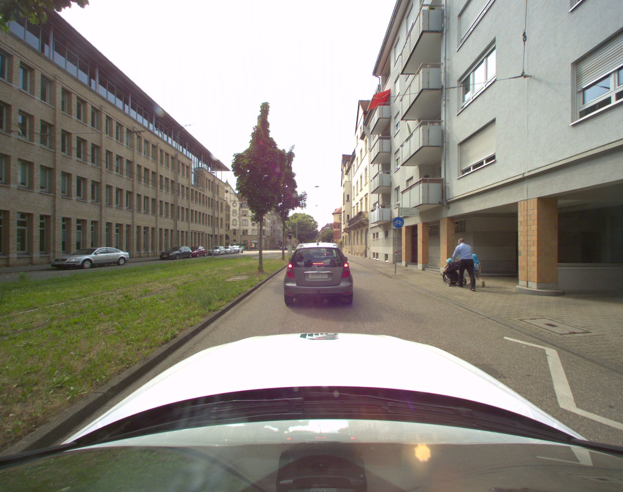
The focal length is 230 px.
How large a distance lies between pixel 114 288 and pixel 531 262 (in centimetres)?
1315

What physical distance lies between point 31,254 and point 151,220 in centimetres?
1230

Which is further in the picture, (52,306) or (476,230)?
(476,230)

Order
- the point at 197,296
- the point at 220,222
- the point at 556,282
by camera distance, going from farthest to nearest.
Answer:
the point at 220,222 > the point at 556,282 > the point at 197,296

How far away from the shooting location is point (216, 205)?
4767 centimetres

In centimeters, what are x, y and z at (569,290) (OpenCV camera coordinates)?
(720, 127, 662)

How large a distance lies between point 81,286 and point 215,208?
41032 mm

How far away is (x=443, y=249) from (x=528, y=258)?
181 inches

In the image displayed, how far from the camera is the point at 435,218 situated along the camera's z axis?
12.3 m

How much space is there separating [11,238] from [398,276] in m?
24.2

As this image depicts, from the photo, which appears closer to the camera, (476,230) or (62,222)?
(476,230)

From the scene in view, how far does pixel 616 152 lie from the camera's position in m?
4.93

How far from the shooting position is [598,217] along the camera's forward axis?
11.3m

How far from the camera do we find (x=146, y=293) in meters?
7.14

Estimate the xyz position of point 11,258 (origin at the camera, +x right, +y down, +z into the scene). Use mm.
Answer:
(-19830, 869, 15169)

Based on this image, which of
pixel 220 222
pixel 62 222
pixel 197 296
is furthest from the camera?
pixel 220 222

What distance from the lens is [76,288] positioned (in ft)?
24.8

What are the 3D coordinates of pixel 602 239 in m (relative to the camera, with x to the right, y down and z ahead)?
(14.05, -0.25, 11.44)

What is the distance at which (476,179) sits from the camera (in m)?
9.21

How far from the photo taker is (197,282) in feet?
28.8

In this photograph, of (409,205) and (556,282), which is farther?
(409,205)

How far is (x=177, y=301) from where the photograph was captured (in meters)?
5.88

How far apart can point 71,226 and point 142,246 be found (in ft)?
26.2
